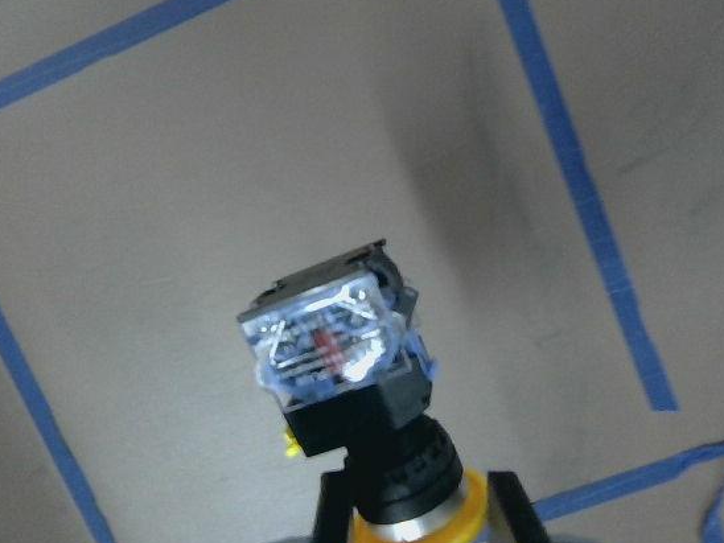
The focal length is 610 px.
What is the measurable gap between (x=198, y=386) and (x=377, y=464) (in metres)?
0.136

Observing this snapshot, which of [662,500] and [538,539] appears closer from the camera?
[538,539]

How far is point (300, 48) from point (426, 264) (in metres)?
0.095

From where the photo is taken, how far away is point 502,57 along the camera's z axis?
226 millimetres

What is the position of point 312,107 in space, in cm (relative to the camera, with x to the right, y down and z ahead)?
(-1.9, -6.2, 23.5)

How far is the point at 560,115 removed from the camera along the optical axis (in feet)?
0.745

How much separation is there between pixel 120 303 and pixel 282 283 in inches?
5.18

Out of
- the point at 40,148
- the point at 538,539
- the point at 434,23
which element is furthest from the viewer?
the point at 40,148

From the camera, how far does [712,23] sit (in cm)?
21.8

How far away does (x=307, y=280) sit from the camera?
0.142m

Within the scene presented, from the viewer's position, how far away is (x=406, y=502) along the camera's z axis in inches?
5.47

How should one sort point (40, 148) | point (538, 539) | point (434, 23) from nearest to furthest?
point (538, 539) → point (434, 23) → point (40, 148)

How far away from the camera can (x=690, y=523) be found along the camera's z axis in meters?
0.243

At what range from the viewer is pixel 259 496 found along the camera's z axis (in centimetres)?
25.9

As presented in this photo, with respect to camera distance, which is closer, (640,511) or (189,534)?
(640,511)

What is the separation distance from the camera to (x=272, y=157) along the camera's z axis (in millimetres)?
239

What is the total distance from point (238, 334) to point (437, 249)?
0.088 m

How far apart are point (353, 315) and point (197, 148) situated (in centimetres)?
14.0

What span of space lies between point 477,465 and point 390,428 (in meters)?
0.128

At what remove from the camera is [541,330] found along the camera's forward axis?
9.39 inches

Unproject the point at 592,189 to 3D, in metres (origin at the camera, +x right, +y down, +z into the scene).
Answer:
(0.086, -0.031, 0.230)

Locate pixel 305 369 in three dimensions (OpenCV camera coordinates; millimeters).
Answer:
(-12, 21, 134)

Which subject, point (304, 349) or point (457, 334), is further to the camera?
point (457, 334)
